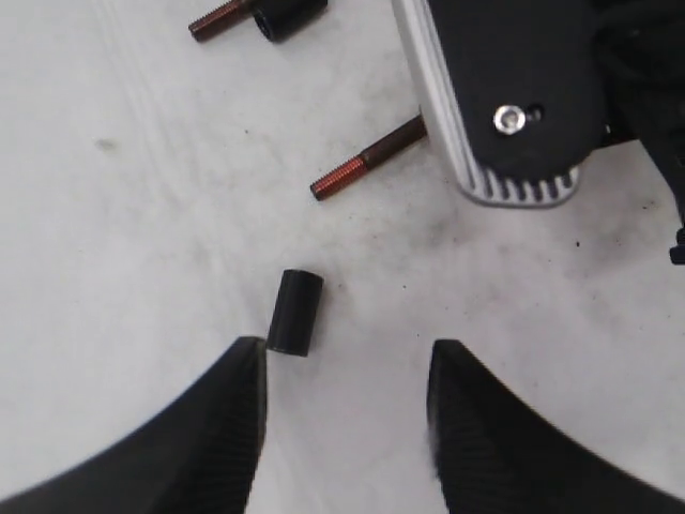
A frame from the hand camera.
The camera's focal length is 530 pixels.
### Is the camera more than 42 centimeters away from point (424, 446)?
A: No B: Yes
A

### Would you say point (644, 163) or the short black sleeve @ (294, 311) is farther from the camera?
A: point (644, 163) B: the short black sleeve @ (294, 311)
A

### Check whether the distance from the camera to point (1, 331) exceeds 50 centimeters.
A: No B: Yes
A

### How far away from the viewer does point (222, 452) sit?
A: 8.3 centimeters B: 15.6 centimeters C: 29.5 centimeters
A

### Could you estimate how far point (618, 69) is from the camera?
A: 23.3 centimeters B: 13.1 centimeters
B

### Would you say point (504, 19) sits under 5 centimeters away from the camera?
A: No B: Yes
A

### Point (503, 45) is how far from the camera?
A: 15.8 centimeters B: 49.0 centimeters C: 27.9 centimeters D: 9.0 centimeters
D

